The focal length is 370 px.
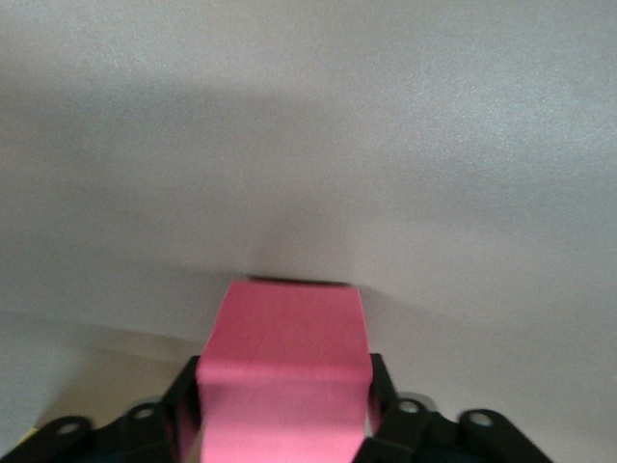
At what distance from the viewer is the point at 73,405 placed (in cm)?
21.9

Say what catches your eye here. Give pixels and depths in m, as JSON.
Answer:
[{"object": "pink block", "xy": [287, 357], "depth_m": 0.135}]

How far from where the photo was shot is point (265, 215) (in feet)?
0.590

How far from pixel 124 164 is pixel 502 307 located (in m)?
0.198

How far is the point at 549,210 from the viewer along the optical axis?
0.172m

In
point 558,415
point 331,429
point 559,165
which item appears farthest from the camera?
point 558,415

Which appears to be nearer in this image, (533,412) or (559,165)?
(559,165)

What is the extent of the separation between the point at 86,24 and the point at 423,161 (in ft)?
0.522

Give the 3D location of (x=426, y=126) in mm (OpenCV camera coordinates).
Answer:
(51, -47, 165)

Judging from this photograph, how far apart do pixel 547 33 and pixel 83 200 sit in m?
0.221

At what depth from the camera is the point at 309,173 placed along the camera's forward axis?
173 millimetres

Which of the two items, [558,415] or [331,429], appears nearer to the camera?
[331,429]

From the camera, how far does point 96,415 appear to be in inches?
8.67

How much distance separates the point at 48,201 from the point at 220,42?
115mm

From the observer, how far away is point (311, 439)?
0.138 m

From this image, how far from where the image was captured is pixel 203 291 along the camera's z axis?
19.3 centimetres

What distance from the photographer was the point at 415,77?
0.159m

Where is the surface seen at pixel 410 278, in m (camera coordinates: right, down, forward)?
(0.049, 0.022, 0.185)
